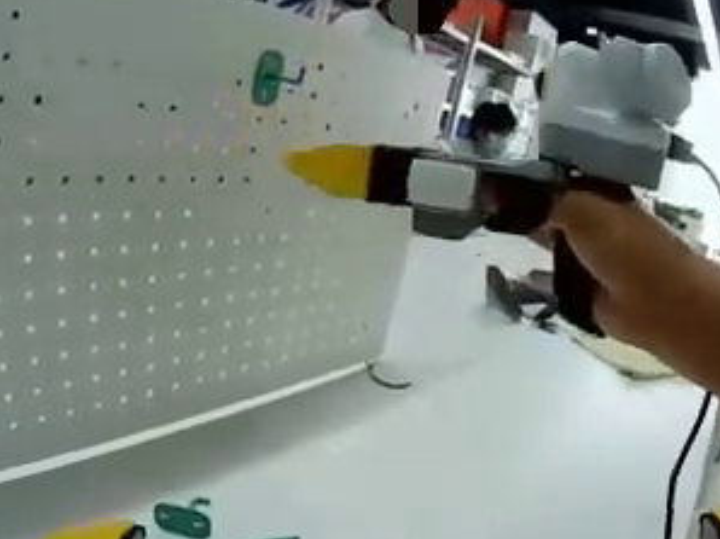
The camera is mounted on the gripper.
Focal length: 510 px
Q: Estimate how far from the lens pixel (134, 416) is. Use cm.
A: 39.9 cm.
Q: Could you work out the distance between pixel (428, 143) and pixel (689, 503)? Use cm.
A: 51.2 cm.
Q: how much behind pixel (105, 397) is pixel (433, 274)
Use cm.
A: 72.9 cm.
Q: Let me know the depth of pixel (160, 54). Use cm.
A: 31.1 cm.
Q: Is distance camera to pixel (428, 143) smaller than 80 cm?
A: Yes.
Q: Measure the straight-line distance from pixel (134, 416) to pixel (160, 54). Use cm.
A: 29.1 cm.
